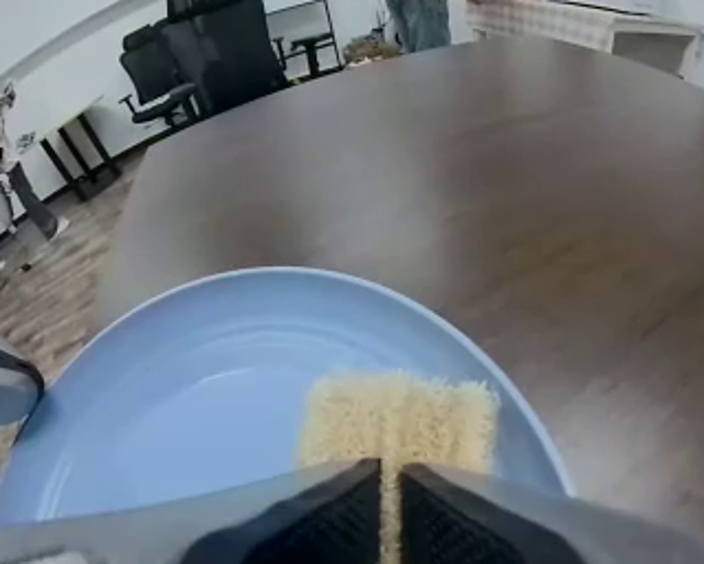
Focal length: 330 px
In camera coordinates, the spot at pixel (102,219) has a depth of 244.9 cm.
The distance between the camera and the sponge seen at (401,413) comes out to 11.3 cm.
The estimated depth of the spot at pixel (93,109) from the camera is 278.9 cm.
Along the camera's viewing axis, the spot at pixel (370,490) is 9.6 cm out.
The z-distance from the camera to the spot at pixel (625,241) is 16.3 cm.
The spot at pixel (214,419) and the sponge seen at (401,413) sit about 9.3 cm from each other.
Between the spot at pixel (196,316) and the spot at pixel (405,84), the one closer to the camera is the spot at pixel (196,316).
